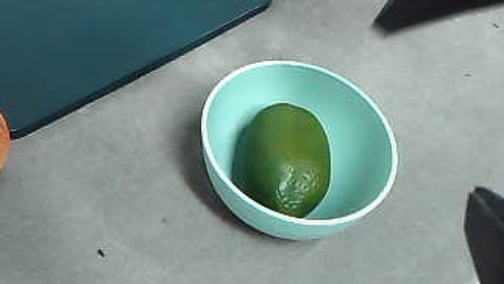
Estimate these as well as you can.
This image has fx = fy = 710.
- is it lined up with the dark teal tray located at x=89, y=0 within 0.05 metres or not
(Y/N)
- N.
- Figure out whether the bowl located at x=369, y=136 lies left or right of the hand.
- Right.
- After a 0.6 metres push forward along its pointing axis, is the end effector still shy of the bowl located at x=369, y=136? (Y/N)
- N.
